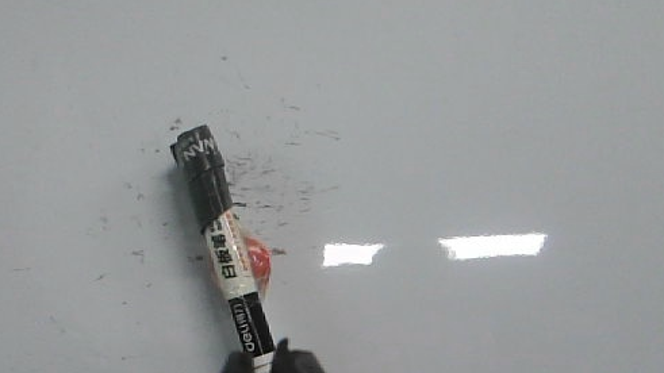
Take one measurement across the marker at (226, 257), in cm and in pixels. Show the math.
Real span ≈ 1.7 cm
Edges: (212, 263), (246, 251)
Span in pixels = √((246 − 212)² + (263 − 251)²) = 36 px
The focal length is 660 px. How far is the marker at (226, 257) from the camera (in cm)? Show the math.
Depth = focal length × real span / span in pixels = 660 × 1.7 / 36 = 31.2 cm
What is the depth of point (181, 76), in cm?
33.6
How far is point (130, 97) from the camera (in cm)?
33.6
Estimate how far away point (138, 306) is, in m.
0.325
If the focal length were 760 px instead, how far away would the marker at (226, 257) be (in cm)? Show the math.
Depth = focal length × real span / span in pixels = 760 × 1.7 / 36 = 35.9 cm
